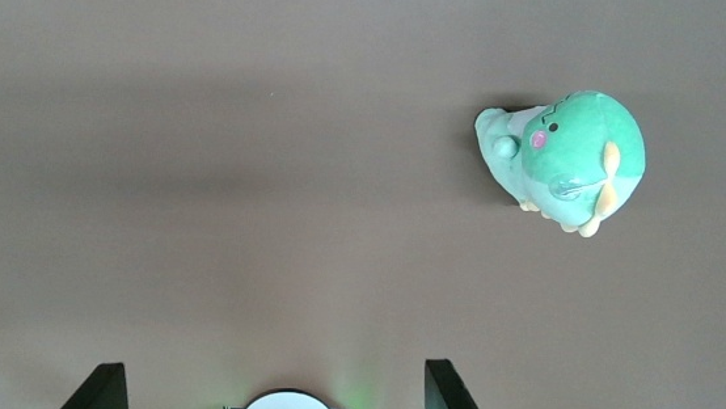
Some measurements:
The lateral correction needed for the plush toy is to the right.
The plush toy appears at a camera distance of 43.9cm.
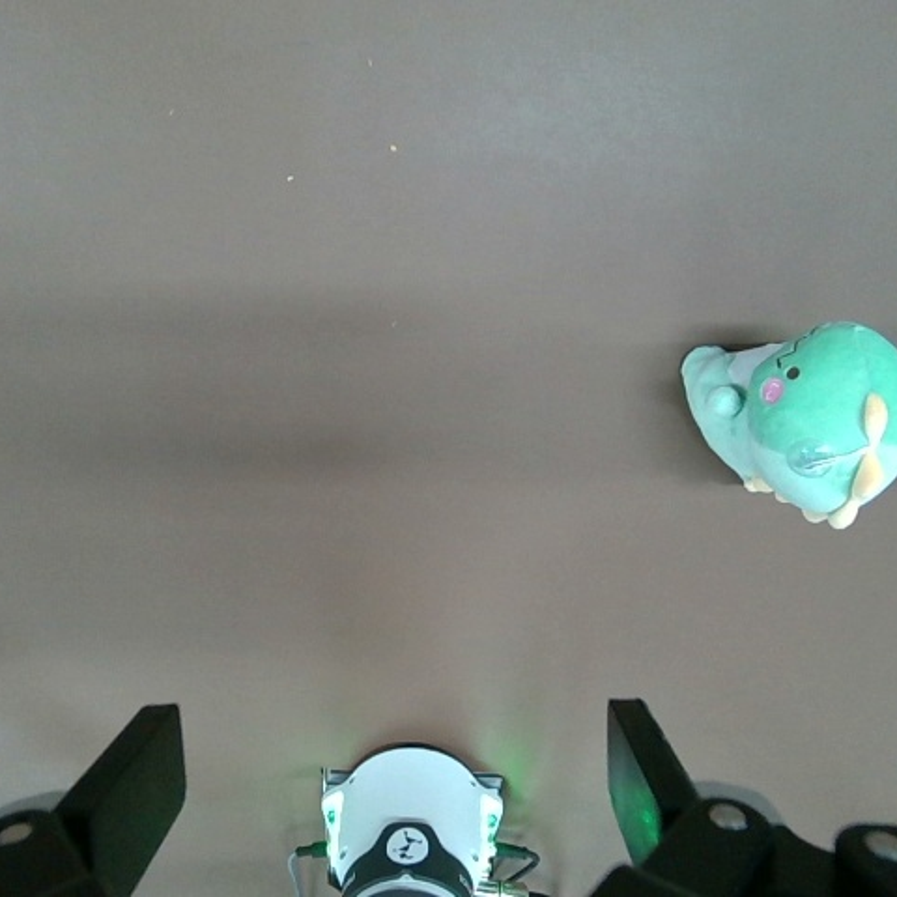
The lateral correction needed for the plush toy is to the right.
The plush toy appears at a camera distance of 44.3cm.
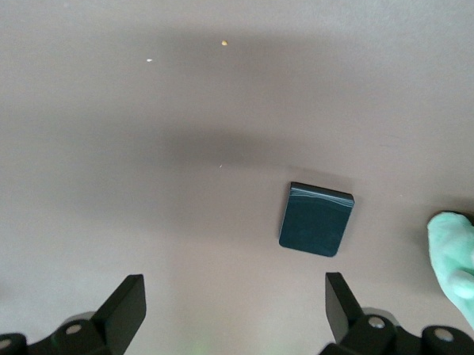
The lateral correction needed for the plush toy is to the right.
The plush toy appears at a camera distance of 27.5cm.
